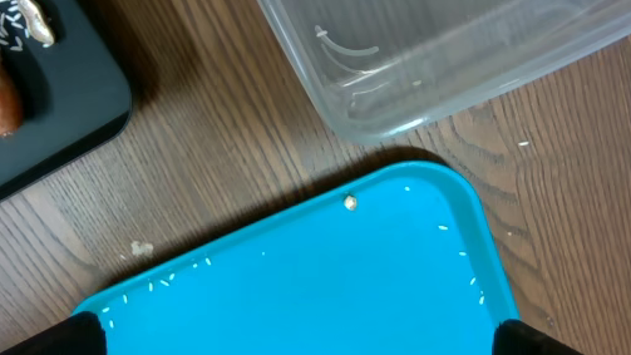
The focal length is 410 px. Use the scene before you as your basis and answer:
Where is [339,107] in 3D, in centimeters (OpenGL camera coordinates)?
(1.4, 4.3, -25.2)

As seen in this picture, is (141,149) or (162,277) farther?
(162,277)

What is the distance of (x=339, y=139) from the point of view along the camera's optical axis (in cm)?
26.1

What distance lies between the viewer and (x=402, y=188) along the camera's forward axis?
270 millimetres

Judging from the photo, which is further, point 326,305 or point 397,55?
point 326,305

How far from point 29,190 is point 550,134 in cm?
34.1

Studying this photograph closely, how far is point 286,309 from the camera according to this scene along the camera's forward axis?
0.291 meters

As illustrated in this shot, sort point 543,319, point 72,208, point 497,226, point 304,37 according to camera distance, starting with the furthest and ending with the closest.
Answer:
point 543,319, point 497,226, point 72,208, point 304,37

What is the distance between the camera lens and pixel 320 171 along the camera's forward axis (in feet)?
0.874

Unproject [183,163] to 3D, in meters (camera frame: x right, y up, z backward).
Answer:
(-0.084, 0.009, -0.259)

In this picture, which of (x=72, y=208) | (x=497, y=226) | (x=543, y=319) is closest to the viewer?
(x=72, y=208)

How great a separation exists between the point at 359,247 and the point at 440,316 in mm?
87

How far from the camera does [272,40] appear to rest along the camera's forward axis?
0.241 meters

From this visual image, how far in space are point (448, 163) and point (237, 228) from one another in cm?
14.7

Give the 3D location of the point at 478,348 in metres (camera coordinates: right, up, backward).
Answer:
(0.126, -0.132, -0.313)

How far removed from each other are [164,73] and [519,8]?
21.2 cm

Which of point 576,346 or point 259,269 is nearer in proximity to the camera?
point 259,269

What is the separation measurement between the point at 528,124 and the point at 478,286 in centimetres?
11.8

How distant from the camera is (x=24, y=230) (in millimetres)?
264

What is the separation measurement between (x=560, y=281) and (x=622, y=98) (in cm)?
13.4

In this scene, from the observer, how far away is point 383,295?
0.293 m

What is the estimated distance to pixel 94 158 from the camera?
0.253m

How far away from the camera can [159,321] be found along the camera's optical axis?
28.7cm
